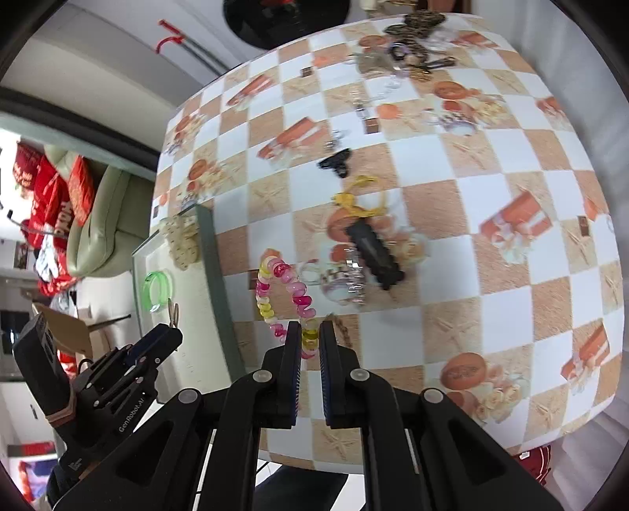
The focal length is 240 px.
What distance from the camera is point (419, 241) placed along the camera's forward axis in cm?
23.0

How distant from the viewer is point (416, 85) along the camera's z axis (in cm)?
23.8

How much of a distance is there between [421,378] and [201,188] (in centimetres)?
41.8

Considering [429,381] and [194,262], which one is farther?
[194,262]

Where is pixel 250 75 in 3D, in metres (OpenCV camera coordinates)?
(-0.115, -0.382, 0.356)

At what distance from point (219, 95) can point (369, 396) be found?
552 mm

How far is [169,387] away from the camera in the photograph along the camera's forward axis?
0.351m

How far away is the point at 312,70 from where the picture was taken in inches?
11.97

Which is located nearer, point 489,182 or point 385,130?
point 489,182

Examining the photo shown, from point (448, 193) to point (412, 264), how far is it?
8.9cm

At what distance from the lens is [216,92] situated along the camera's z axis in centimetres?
39.1

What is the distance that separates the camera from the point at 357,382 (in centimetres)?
7.0

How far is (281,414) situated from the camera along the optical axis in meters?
0.062

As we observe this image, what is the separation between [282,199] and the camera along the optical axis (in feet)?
0.980

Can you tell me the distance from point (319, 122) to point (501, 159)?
0.242m

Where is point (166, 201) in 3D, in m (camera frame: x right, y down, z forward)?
(-0.282, -0.134, 0.408)

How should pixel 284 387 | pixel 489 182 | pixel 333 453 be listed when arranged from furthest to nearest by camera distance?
pixel 333 453 → pixel 489 182 → pixel 284 387
